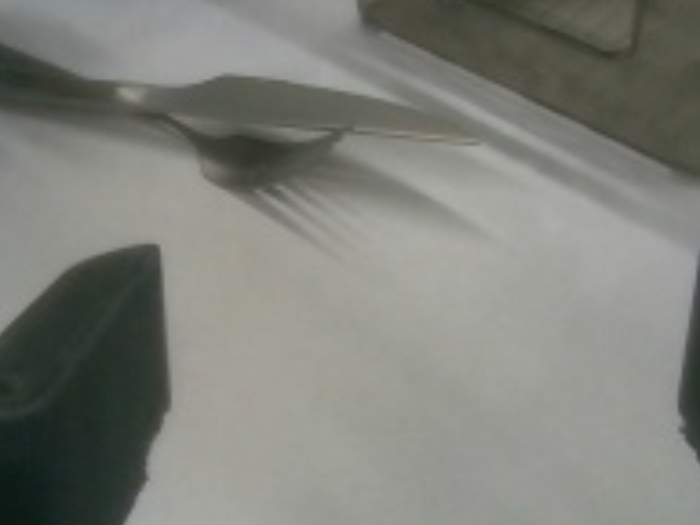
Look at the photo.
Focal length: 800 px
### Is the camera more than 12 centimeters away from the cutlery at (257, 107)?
yes

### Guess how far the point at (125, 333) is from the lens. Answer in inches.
about 3.3 inches

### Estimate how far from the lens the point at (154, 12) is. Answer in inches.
about 12.8 inches

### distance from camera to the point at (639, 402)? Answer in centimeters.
about 19.4 centimeters

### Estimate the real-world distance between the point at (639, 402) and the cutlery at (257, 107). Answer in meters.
about 0.142 meters

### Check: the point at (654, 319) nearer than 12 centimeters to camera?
no

